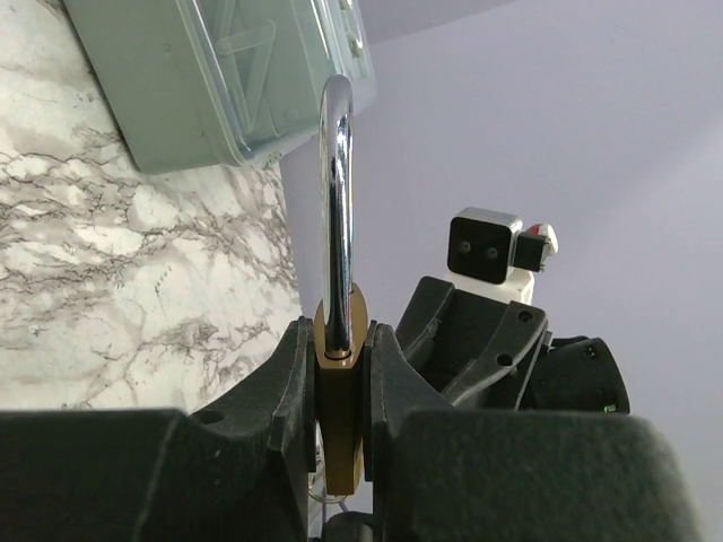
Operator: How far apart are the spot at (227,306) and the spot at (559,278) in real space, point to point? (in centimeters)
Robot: 53.1
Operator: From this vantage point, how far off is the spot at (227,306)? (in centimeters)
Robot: 54.7
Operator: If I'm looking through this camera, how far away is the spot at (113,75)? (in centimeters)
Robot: 38.1
